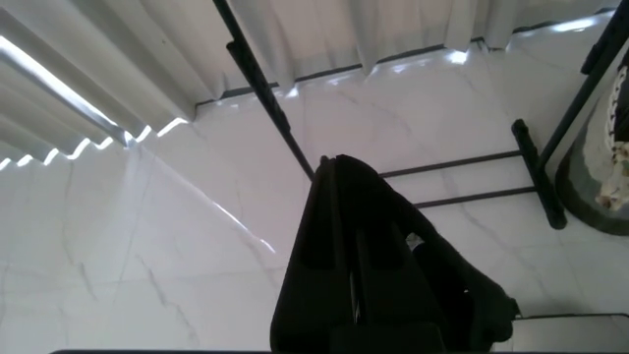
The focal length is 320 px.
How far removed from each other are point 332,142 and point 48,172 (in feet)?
5.22

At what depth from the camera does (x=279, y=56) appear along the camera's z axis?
4.731ft

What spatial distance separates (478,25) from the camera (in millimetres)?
1312

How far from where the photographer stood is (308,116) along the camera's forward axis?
1.47 m

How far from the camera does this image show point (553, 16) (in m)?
1.29

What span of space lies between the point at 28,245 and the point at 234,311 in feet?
3.88

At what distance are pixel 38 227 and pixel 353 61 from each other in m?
1.74

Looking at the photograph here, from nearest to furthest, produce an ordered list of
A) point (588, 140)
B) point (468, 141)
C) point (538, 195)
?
point (588, 140) → point (538, 195) → point (468, 141)

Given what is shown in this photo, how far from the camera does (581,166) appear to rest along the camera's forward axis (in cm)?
79.9

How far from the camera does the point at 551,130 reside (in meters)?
1.12

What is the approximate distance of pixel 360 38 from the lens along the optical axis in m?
1.35

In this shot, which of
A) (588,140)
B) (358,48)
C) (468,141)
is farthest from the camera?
(358,48)

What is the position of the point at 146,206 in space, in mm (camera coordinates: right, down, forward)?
(-755, 127, 1452)

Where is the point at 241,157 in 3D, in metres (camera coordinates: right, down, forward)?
(-0.322, -0.097, 1.452)

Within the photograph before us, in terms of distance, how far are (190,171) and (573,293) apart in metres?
1.48

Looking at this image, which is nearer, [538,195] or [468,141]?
[538,195]

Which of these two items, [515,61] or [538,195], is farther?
[515,61]

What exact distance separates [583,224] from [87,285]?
5.977 ft

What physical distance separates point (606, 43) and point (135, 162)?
1.79m

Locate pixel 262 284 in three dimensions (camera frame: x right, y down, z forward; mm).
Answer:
(-175, 375, 1133)

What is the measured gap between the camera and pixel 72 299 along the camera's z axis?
131.3 centimetres

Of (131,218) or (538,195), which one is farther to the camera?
(131,218)

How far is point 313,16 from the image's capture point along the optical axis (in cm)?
134.1
